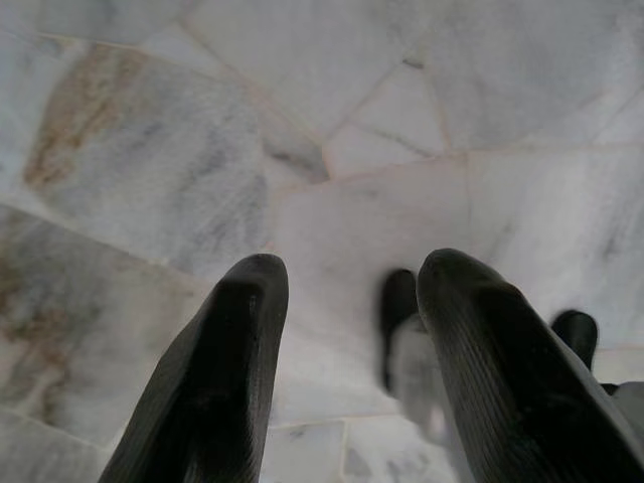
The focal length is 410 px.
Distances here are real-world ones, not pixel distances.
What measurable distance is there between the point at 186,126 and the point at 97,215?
217 millimetres

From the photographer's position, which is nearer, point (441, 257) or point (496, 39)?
point (441, 257)

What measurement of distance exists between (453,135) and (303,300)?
14.16 inches

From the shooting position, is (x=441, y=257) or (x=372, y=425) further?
(x=372, y=425)

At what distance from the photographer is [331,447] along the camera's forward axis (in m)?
0.676

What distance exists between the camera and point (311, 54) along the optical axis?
0.666 metres

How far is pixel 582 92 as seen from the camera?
0.649 m

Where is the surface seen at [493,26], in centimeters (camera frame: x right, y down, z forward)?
(27.1, -34.6, 65.4)

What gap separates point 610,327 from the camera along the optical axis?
0.652 metres

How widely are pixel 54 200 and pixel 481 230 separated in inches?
28.27

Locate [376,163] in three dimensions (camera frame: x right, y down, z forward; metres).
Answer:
(0.084, -0.127, 0.662)

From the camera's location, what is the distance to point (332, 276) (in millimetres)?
668

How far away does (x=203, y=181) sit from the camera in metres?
0.680

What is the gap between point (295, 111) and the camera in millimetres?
668

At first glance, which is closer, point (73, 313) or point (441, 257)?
point (441, 257)

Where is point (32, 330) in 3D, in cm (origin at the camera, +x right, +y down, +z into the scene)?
(-50.4, 15.3, 70.3)

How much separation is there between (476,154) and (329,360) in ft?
1.343

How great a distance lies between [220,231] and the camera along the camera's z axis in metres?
0.679

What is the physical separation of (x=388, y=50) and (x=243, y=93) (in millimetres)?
247

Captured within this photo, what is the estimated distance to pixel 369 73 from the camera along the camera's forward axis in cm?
66.2

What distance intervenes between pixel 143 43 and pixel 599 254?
0.825 meters
